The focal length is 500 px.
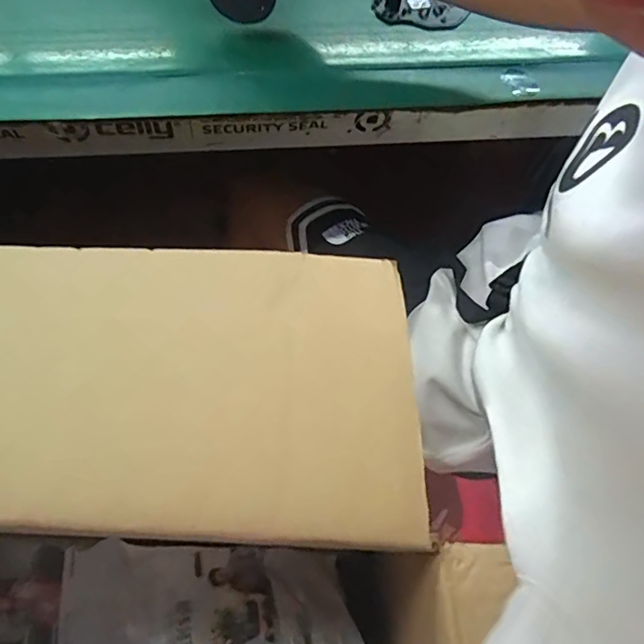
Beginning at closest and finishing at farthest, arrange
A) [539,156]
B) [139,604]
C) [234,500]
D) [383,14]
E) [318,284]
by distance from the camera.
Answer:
[234,500]
[318,284]
[139,604]
[383,14]
[539,156]

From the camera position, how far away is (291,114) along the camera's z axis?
44.6 cm

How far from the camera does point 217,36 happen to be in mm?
470

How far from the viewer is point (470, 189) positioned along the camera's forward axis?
612 millimetres

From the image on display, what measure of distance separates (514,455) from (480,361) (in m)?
0.124

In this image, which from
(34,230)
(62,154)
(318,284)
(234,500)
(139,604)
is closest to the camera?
(234,500)

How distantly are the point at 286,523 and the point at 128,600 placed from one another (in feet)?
0.688

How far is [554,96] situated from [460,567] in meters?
0.433

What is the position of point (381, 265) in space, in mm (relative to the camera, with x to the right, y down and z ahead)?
(40, -42, 351)

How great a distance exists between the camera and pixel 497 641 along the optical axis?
217mm

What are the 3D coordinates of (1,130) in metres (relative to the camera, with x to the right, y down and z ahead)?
(-0.290, -0.174, 0.410)

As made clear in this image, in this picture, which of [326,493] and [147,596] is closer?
[326,493]

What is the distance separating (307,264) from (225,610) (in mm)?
260

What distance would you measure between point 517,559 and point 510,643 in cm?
3.8

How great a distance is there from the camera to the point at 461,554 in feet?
0.895

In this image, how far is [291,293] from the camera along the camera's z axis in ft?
1.091

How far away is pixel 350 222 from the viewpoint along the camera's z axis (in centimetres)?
60.0

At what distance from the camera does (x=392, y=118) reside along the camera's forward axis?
1.537 ft

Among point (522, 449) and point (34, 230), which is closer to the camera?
point (522, 449)

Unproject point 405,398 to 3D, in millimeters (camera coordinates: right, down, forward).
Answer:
(46, 40, 303)

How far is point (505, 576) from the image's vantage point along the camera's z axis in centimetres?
26.2

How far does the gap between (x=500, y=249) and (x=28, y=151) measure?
1.576ft

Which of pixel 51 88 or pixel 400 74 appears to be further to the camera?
pixel 400 74
